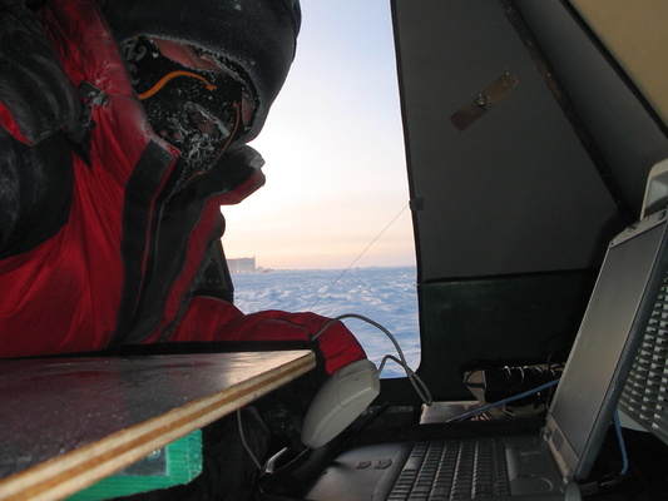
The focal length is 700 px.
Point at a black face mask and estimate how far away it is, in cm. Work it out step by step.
Pixel: (188, 104)
Edges: (130, 40), (227, 147)
Span in the image = √((227 - 130)² + (147 - 40)²) = 144 px
True span ≈ 21.6 cm
Depth = focal length · true span / span in the image = 700 · 21.6 / 144 = 105.0 cm
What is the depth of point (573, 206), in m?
1.490
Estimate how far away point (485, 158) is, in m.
1.505
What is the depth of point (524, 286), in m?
1.501
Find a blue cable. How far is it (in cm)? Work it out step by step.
Pixel: (504, 401)
Edges: (448, 421), (558, 381)
Span in the image = √((558 - 448)² + (421 - 381)²) = 117 px
True span ≈ 17.1 cm
Depth = focal length · true span / span in the image = 700 · 17.1 / 117 = 102.3 cm
